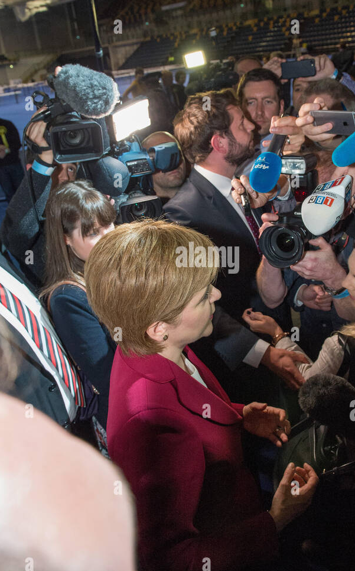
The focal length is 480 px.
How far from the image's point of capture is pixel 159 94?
437 centimetres

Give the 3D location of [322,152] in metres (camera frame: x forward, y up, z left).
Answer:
(1.76, 0.50, -0.55)

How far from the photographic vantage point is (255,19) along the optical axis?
17537 mm

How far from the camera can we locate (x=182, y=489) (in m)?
1.10

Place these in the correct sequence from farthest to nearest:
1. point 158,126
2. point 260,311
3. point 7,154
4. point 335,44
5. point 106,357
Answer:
point 335,44
point 7,154
point 158,126
point 260,311
point 106,357

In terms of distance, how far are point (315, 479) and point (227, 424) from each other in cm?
35

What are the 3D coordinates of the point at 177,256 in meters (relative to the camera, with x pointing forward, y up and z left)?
(1.18, 0.07, 0.00)

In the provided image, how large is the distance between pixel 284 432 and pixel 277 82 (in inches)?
89.8

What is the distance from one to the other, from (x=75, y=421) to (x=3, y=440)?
130 centimetres

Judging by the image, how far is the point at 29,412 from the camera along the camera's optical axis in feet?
1.99

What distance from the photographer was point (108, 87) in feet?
5.35

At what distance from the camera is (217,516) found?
4.11 ft

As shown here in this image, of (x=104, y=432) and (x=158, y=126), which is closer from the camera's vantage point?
(x=104, y=432)

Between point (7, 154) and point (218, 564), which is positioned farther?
point (7, 154)

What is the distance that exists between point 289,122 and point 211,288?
676mm

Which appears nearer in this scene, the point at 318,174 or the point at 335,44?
the point at 318,174

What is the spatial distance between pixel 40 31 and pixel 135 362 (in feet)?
81.9

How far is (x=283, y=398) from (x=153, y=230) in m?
0.95

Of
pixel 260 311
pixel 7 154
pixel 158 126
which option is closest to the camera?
pixel 260 311

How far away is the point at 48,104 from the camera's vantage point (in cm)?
166

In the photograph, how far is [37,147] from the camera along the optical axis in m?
1.71

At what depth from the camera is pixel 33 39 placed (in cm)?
2241

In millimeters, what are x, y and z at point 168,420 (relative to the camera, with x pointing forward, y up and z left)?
(1123, -318, 21)
